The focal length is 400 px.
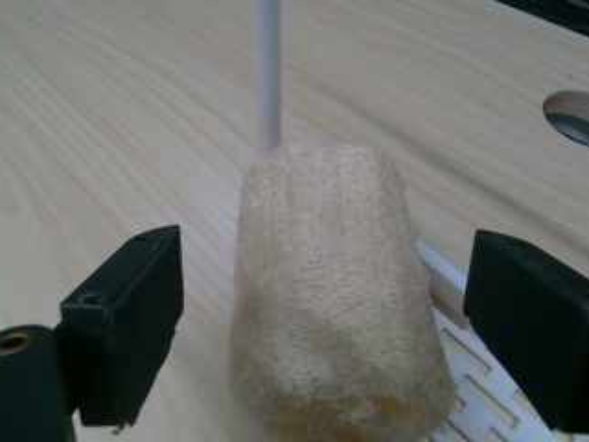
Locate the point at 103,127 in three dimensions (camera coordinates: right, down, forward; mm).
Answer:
(-106, -52, 219)

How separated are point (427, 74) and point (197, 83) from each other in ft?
0.463

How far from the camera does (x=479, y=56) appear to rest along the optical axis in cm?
26.0

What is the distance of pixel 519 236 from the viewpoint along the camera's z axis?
18.5 centimetres

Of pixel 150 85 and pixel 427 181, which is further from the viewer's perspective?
pixel 150 85

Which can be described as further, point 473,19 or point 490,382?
point 473,19

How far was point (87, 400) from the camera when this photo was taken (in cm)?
6.5

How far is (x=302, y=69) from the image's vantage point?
25.0 centimetres

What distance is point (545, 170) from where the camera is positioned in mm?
208

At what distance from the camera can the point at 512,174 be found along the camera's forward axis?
206mm

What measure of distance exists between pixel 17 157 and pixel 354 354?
203mm

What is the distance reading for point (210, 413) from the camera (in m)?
0.141

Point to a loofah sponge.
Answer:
[337, 284]

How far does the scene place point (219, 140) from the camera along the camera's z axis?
8.46 inches

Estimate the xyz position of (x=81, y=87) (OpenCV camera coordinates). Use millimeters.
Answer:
(-129, -81, 238)

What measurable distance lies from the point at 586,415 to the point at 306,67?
0.749 ft

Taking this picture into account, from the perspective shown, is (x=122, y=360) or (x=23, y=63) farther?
(x=23, y=63)

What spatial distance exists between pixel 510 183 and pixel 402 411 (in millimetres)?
143
